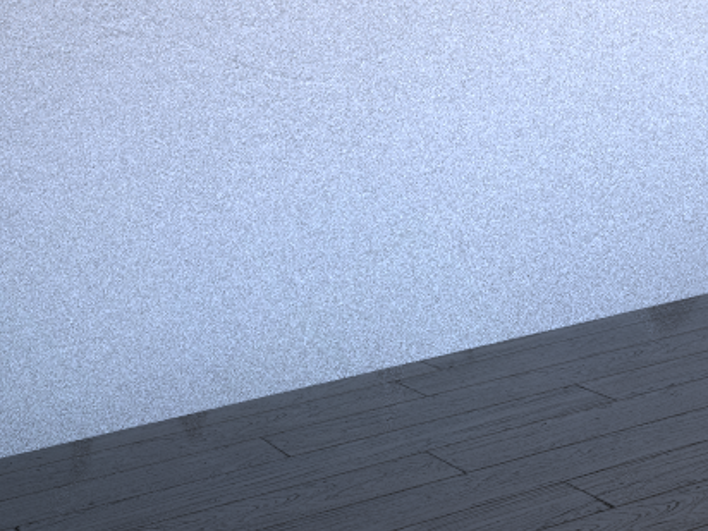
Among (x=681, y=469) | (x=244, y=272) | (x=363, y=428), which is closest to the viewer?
(x=681, y=469)

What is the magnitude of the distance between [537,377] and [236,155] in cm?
72

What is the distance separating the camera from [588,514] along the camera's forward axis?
220 cm

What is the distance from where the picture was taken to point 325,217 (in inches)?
121

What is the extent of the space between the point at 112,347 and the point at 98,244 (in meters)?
0.20

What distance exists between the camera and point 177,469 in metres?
2.67

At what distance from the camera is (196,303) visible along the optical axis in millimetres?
2984

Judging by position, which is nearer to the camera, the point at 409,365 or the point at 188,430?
the point at 188,430

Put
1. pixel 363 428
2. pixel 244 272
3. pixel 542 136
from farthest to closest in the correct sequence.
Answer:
pixel 542 136 > pixel 244 272 > pixel 363 428

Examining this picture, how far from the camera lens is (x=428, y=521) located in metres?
2.26

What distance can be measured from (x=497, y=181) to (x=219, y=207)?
1.99ft

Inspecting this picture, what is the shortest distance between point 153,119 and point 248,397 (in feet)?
1.88

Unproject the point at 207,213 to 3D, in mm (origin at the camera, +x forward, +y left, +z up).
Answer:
(2970, 277, 97)

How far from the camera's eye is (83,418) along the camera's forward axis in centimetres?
293

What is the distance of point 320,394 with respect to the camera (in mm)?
3028

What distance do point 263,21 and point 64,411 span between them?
32.5 inches

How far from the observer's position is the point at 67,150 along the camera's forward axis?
9.36 feet

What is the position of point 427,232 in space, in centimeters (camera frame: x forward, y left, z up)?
(316, -15, 7)

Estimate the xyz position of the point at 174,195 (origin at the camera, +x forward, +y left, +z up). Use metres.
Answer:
(2.94, 0.33, 0.13)

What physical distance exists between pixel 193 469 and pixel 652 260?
1.25 metres

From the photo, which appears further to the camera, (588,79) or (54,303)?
(588,79)

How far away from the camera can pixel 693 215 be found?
342 centimetres

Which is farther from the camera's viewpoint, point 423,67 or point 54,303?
point 423,67
